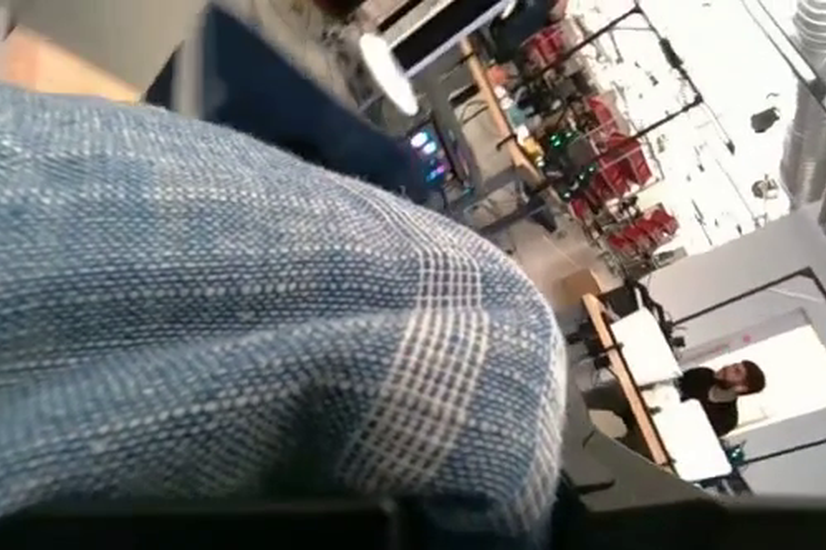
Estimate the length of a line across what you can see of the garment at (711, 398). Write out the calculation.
Actual span ≈ 36.8 cm
Opposite edges: (686, 372), (736, 424)
Span in pixels = √((736 - 686)² + (424 - 372)²) = 72 px
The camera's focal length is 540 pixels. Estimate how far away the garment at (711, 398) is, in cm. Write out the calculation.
Distance = focal length × actual span / span in pixels = 540 × 36.8 / 72 = 276.0 cm
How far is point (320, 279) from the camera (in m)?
0.065
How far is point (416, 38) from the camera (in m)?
2.056
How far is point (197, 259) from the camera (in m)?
0.063
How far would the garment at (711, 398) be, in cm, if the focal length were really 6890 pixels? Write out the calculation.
Distance = focal length × actual span / span in pixels = 6890 × 36.8 / 72 = 3521.6 cm
